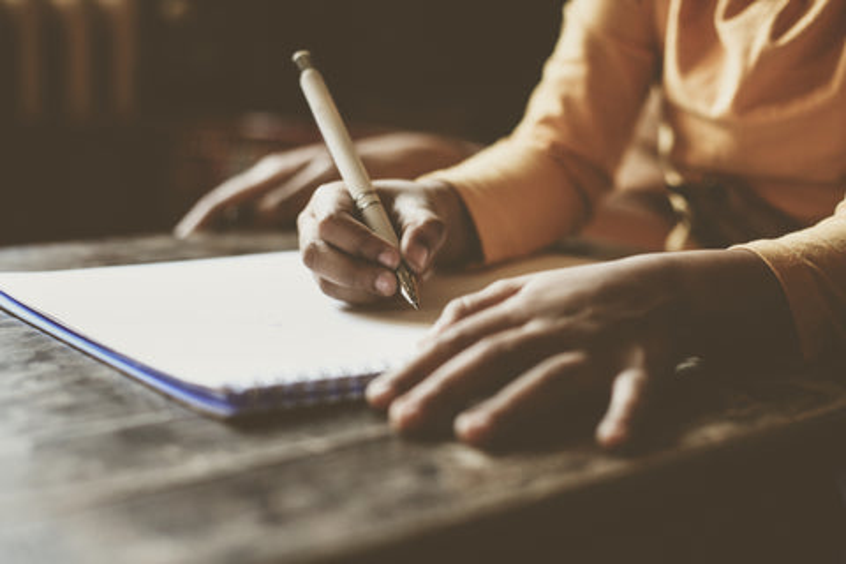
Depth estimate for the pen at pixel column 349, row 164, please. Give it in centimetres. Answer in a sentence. It's about 58.3 cm away.
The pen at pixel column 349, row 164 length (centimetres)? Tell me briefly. About 13.2 cm.
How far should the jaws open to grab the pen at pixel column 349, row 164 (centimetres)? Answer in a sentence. I'd put it at 1.1 cm.
